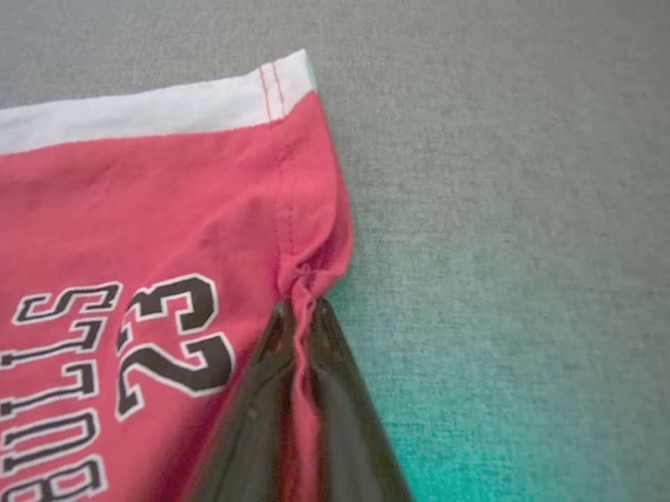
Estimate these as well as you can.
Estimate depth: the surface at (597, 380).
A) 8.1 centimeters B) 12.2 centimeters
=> B)
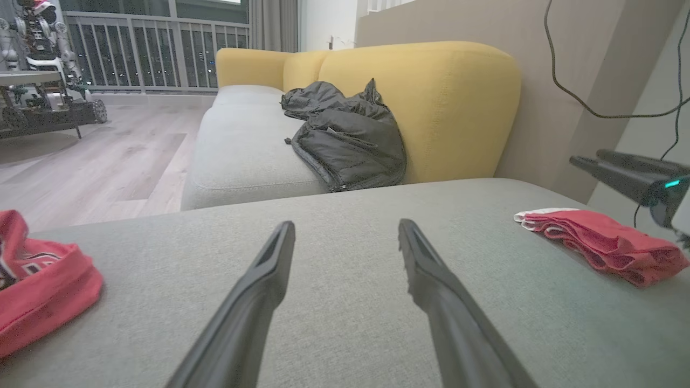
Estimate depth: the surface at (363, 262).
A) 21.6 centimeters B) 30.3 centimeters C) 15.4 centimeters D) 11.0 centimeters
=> B)
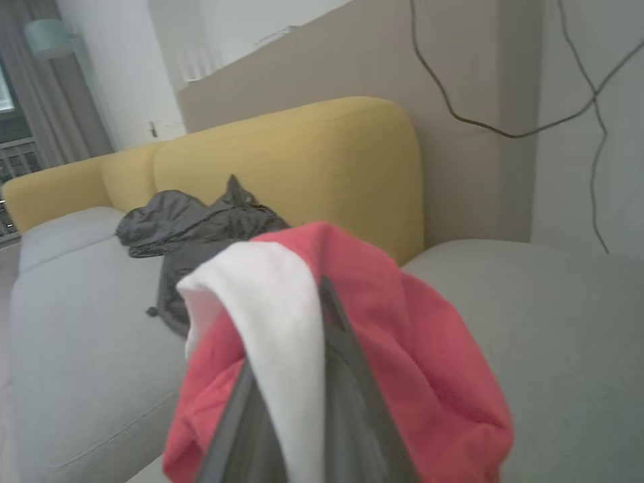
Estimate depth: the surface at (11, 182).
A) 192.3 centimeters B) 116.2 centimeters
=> A)
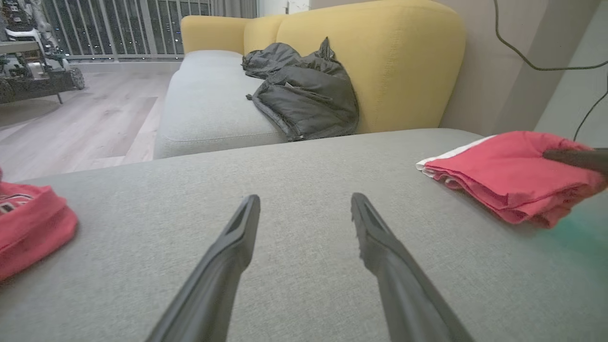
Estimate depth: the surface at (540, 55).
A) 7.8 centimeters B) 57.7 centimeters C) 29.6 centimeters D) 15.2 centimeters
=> B)
